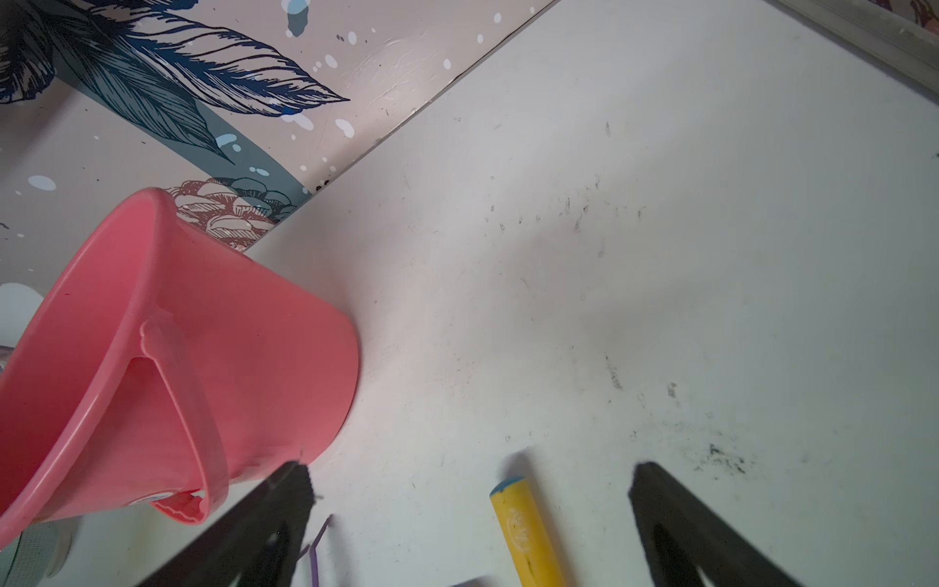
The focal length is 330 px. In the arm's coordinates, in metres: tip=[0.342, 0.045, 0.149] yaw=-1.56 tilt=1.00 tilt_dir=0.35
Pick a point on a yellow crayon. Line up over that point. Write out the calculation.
Yellow crayon: pixel (513, 502)
Spot straight below the gripper: (575, 469)
Offset right in the picture: about -0.034 m
Offset up in the picture: about -0.017 m
Picture right, in the arm's axes = (cos(yaw), sin(yaw)) = (cos(-1.56), sin(-1.56)) = (0.011, -1.000)
Picture up, in the arm's axes = (-sin(yaw), cos(yaw)) = (1.000, 0.011)
Move = offset right * picture right + offset up * picture up = -0.034 * (0.011, -1.000) + (-0.017) * (1.000, 0.011) = (-0.017, 0.034) m
Target = tip + move = (0.342, 0.045) + (-0.017, 0.034) = (0.325, 0.079) m
Length of the move = sqrt((-0.017)^2 + 0.034^2) = 0.038 m
Lined up before the move (within 0.02 m)? 0.038 >= 0.02, so no
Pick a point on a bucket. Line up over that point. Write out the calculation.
Bucket: pixel (181, 375)
Spot straight below the gripper: (575, 469)
Offset right in the picture: about -0.163 m
Offset up in the picture: about 0.039 m
Picture right, in the arm's axes = (cos(yaw), sin(yaw)) = (cos(-1.56), sin(-1.56)) = (0.011, -1.000)
Picture up, in the arm's axes = (-sin(yaw), cos(yaw)) = (1.000, 0.011)
Move = offset right * picture right + offset up * picture up = -0.163 * (0.011, -1.000) + 0.039 * (1.000, 0.011) = (0.037, 0.163) m
Target = tip + move = (0.342, 0.045) + (0.037, 0.163) = (0.379, 0.208) m
Length of the move = sqrt(0.037^2 + 0.163^2) = 0.167 m
Lined up before the move (within 0.02 m)? 0.167 >= 0.02, so no
